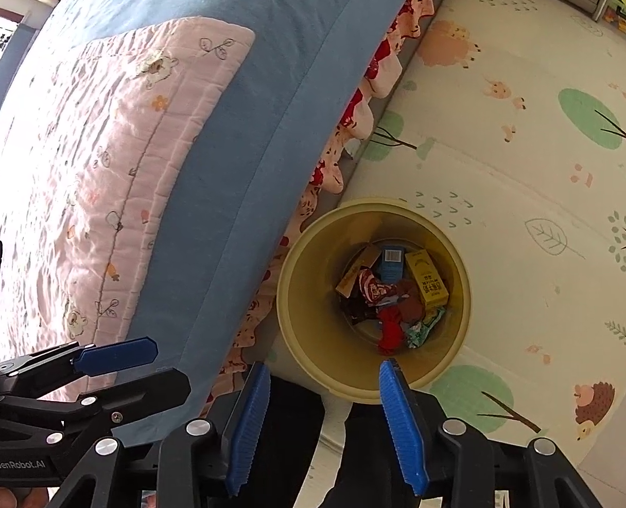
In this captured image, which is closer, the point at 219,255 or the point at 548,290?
the point at 219,255

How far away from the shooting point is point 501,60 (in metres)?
0.597

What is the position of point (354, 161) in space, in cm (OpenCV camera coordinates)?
(9.9, -22.4, 73.2)

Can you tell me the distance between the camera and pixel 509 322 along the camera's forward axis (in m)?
0.577

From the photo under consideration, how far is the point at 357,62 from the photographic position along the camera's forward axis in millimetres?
450

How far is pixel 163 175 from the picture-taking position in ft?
0.949

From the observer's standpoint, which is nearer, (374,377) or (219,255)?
(219,255)

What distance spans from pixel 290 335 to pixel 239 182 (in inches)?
9.42

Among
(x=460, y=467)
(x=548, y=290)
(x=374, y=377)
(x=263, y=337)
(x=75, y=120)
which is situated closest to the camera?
(x=460, y=467)

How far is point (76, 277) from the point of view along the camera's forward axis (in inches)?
12.06

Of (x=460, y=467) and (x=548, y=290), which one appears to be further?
(x=548, y=290)

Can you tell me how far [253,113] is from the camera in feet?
1.168

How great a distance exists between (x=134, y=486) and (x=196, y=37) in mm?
360

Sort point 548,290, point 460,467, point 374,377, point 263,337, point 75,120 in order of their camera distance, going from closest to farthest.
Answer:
point 460,467
point 75,120
point 374,377
point 548,290
point 263,337

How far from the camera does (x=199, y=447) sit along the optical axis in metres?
0.068

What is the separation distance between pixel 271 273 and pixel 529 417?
67.3 cm

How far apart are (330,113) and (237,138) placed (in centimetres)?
18.8

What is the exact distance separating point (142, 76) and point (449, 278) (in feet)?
1.910

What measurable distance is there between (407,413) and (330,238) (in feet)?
1.512

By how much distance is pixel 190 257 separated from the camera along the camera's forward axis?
389mm

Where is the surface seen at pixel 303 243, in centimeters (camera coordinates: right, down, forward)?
(-1.4, -1.6, 47.7)

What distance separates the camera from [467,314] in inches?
14.93

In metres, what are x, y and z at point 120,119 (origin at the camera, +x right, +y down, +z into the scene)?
(-0.209, -0.154, 0.278)
